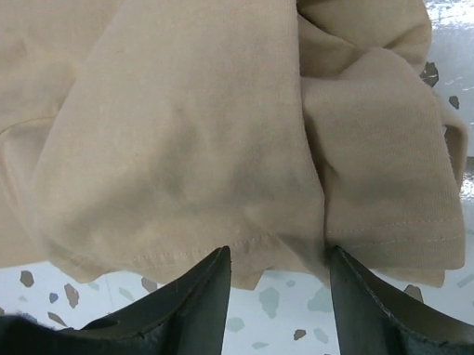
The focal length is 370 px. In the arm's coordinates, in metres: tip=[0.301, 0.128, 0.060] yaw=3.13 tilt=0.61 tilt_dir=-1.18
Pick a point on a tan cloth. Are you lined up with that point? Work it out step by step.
Tan cloth: pixel (160, 125)
Where the gripper would land if lowered straight down: (284, 248)
Gap right in the image ≈ -0.039 m
Gap up in the image ≈ 0.053 m
Image right, in the arm's axes = (cos(yaw), sin(yaw)) = (cos(3.13), sin(3.13)) = (-1.000, 0.012)
Image up, in the arm's axes = (-sin(yaw), cos(yaw)) = (-0.012, -1.000)
Move = gap right × image right + gap up × image up = -0.039 × (-1.000, 0.012) + 0.053 × (-0.012, -1.000) = (0.038, -0.053) m
New position = tip + move = (0.301, 0.128) + (0.038, -0.053) = (0.339, 0.075) m
Distance to move = √(0.038² + (-0.053)²) = 0.065 m
Lined up (within 0.02 m)? 0.065 ≥ 0.02, so no
